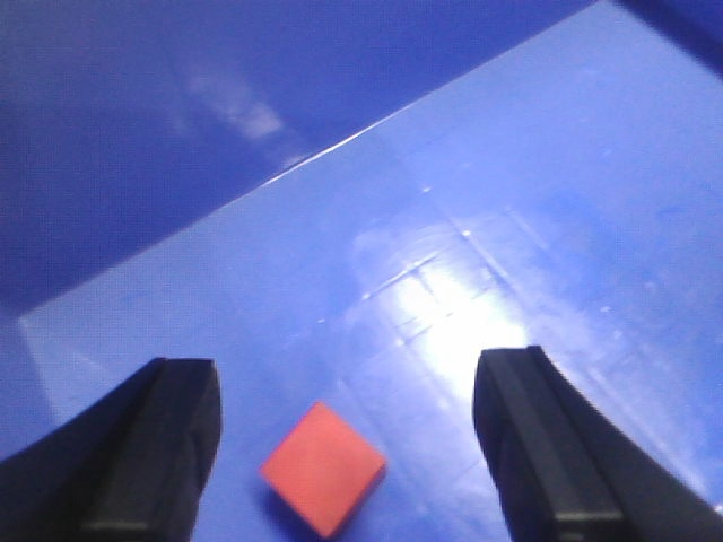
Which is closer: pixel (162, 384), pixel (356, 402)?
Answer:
pixel (162, 384)
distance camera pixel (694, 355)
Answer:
26.8 centimetres
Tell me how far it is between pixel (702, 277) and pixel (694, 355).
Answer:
4.3 centimetres
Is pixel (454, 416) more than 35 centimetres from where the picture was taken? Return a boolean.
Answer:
false
